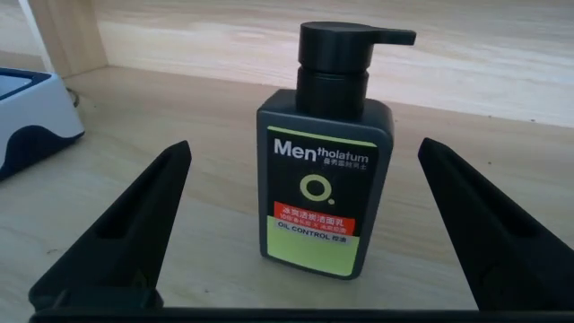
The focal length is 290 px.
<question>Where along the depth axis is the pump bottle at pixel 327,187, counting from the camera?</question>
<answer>approximately 14.4 centimetres</answer>
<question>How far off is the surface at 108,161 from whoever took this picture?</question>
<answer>approximately 27.3 centimetres</answer>
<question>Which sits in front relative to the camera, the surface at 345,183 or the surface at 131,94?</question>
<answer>the surface at 345,183</answer>
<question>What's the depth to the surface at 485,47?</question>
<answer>approximately 34.7 centimetres</answer>
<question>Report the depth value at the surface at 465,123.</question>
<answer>approximately 37.4 centimetres</answer>
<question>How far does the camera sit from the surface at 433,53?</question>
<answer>approximately 36.9 centimetres</answer>
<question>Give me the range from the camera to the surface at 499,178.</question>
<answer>approximately 26.8 centimetres</answer>
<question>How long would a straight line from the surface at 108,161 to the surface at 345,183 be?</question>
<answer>approximately 23.6 centimetres</answer>
